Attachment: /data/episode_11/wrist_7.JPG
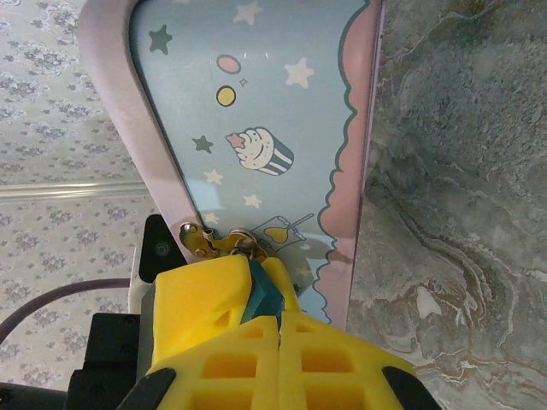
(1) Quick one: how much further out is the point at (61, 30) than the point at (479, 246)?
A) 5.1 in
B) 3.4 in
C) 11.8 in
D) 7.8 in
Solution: C)
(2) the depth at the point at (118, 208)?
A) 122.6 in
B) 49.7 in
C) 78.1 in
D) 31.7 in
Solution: D)
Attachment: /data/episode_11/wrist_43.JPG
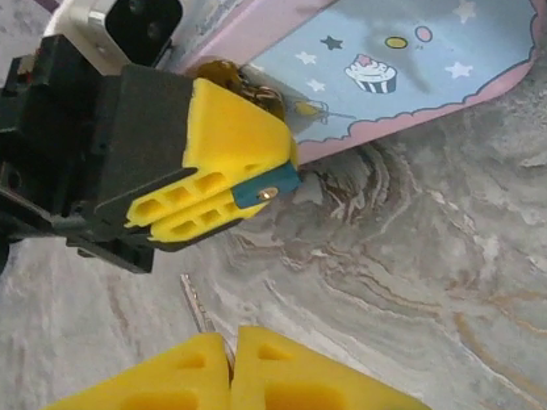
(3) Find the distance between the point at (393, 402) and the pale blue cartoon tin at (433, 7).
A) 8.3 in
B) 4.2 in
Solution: B)
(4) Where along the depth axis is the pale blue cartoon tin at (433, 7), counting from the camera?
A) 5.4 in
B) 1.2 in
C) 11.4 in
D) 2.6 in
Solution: A)
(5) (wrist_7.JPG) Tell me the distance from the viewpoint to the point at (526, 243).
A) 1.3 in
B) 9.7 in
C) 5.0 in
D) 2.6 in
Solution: C)
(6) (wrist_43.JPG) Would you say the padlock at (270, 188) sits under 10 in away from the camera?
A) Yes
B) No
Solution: A)
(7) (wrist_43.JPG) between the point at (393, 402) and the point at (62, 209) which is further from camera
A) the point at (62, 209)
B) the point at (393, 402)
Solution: A)
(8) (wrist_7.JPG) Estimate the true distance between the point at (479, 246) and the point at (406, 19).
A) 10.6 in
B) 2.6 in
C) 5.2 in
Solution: C)
